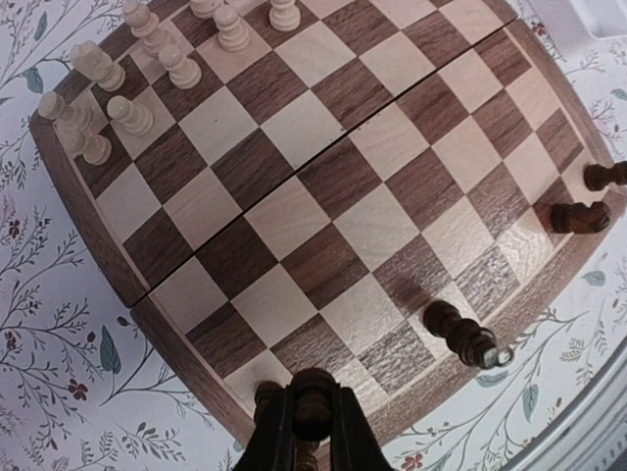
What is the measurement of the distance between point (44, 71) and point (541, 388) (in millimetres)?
433

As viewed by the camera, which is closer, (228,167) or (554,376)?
(228,167)

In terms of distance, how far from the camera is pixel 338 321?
154mm

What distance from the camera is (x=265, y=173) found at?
0.501 feet

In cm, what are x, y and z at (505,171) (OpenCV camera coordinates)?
(10.1, -3.1, 15.3)

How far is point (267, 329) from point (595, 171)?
8.11 inches

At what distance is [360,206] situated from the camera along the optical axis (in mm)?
153

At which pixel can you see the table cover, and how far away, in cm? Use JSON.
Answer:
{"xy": [59, 324], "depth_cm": 18.0}

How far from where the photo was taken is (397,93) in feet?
0.500

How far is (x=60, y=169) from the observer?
154mm

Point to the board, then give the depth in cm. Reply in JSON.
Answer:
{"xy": [323, 196], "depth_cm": 15.3}

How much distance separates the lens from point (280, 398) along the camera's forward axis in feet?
0.274

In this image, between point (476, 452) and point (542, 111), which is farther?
point (476, 452)

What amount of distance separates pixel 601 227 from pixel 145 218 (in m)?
0.224

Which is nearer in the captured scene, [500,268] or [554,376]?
[500,268]

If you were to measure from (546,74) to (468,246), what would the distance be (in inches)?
4.75

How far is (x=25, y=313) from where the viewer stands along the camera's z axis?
0.180 metres

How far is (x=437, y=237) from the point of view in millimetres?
154

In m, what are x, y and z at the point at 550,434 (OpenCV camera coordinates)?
(0.186, 0.158, 0.180)
